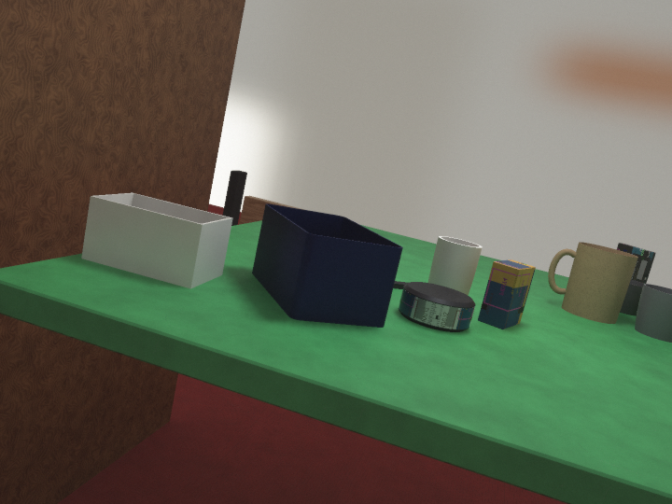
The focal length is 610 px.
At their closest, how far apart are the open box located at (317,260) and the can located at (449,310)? 0.041 metres
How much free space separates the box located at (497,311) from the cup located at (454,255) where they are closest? 0.030 metres
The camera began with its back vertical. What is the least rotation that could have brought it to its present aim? 10°
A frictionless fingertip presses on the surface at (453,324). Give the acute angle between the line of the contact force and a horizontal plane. 1°
